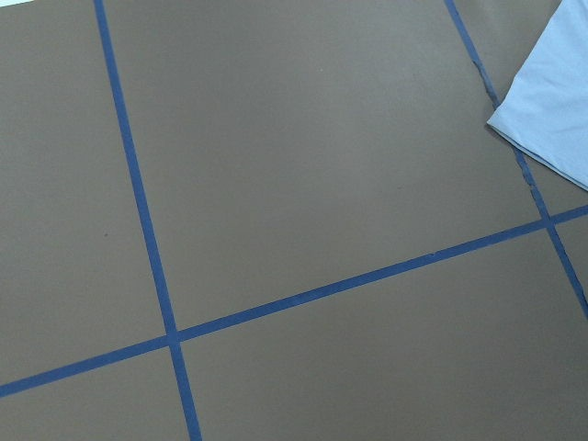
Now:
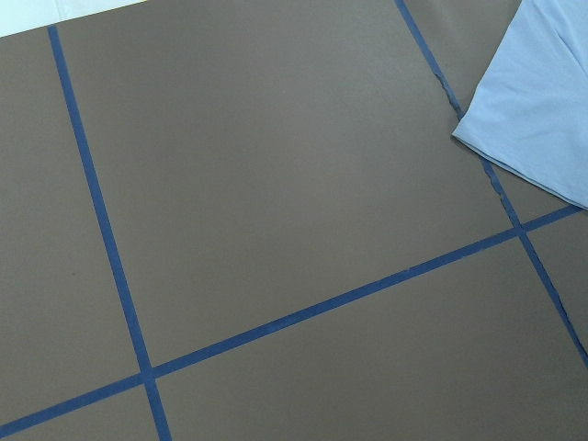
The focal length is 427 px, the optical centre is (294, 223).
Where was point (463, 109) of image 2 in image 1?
[499, 99]
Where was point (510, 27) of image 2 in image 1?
[552, 19]
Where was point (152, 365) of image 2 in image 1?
[178, 328]
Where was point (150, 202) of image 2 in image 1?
[183, 170]
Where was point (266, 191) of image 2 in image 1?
[299, 167]
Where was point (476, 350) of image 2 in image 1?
[497, 337]
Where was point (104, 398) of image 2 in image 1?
[130, 356]
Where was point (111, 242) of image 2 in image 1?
[144, 206]
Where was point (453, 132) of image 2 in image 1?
[488, 121]
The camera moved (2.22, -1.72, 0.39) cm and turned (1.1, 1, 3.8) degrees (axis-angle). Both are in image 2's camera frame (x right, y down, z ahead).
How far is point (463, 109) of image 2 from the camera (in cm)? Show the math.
Same point in image 1: (499, 99)
Lens distortion: small
Corrected for the turn = (499, 99) rotated by (-1.1, -1, -3.8) degrees = (481, 96)
Disparity in x = 481 − 463 = 18 px
Pixels from centre = 481 − 294 = 187 px
Depth = (focal length × move right − pixels from centre × move ahead) / disparity = (427 × 2.22 − 187 × 0.39) / 18 = (947.94 − 72.93) / 18 = 875.01 / 18 = 48.6 cm
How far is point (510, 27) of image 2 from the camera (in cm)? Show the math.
Same point in image 1: (552, 19)
Lens distortion: small
Corrected for the turn = (552, 19) rotated by (-1.1, -1, -3.8) degrees = (526, 15)
Disparity in x = 526 − 510 = 16 px
Pixels from centre = 526 − 294 = 232 px
Depth = (focal length × move right − pixels from centre × move ahead) / disparity = (427 × 2.22 − 232 × 0.39) / 16 = (947.94 − 90.48) / 16 = 857.46 / 16 = 53.6 cm
